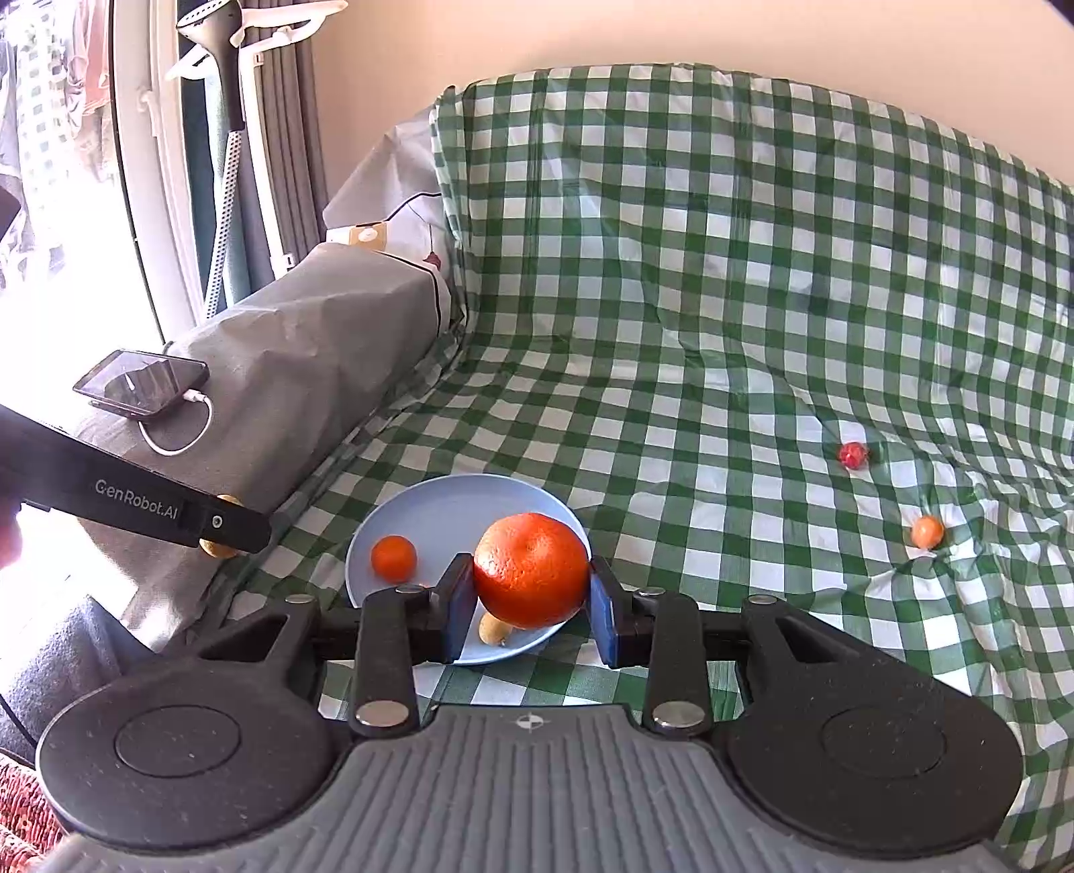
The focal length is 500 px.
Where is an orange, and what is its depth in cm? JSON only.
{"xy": [531, 565], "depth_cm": 12.3}
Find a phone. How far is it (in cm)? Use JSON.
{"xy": [139, 386], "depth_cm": 32.5}
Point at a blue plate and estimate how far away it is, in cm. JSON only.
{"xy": [445, 514], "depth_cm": 43.9}
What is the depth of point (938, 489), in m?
0.426
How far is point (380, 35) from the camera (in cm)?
71.6
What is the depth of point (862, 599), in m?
0.353
